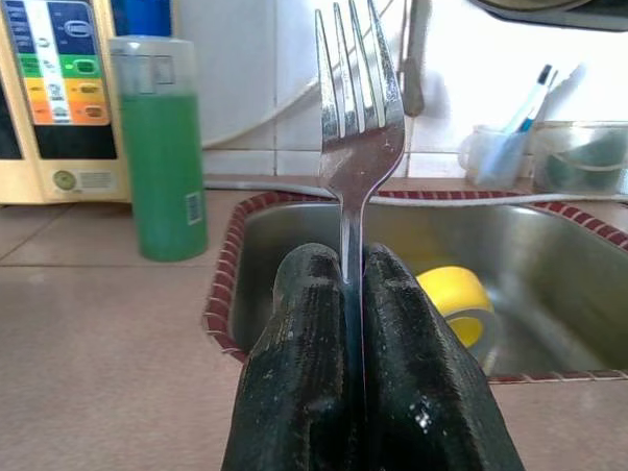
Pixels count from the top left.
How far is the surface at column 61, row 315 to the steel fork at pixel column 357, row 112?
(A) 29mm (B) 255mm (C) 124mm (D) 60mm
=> B
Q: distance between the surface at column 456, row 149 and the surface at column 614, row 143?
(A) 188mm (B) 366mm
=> A
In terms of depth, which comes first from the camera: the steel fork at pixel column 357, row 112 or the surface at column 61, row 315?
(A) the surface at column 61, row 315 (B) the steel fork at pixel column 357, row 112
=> B
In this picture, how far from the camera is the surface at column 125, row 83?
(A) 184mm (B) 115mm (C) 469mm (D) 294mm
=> D
